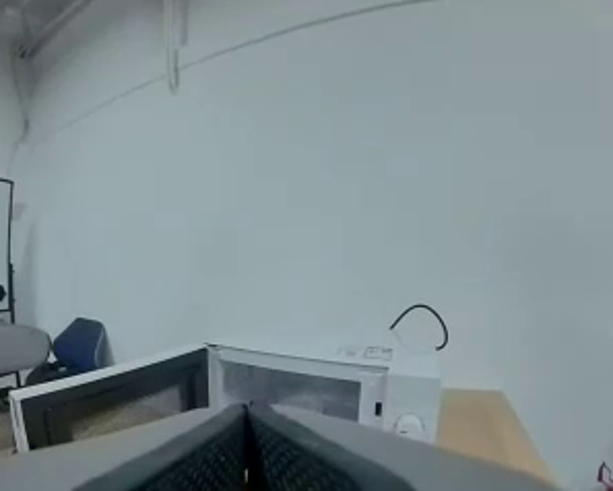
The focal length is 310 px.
<question>How much extra depth does point <106, 225> have over point <209, 285> in m?</question>
<answer>about 0.214 meters</answer>
<question>Please determine whether point <108, 11> is closer to the camera than point <232, 250>. (yes/no)</question>
<answer>no</answer>
<question>I need to know which of point <226, 382> and point <226, 312> is farther from the camera.</question>
<answer>point <226, 312></answer>
